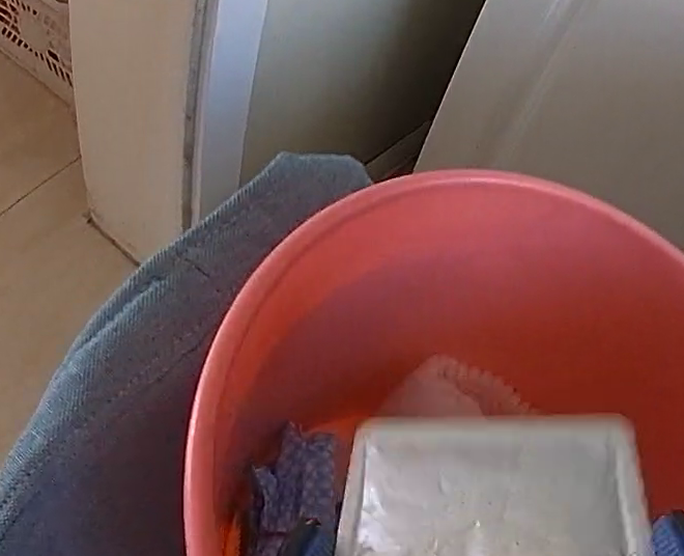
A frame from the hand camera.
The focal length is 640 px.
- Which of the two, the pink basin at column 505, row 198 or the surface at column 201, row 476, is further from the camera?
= pink basin at column 505, row 198
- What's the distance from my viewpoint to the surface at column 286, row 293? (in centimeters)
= 17.8
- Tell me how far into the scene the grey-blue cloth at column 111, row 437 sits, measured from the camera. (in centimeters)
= 17.7
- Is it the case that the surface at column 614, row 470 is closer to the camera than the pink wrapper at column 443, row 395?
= Yep.
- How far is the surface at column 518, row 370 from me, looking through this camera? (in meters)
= 0.274
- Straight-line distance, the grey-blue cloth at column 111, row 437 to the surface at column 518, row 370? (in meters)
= 0.178
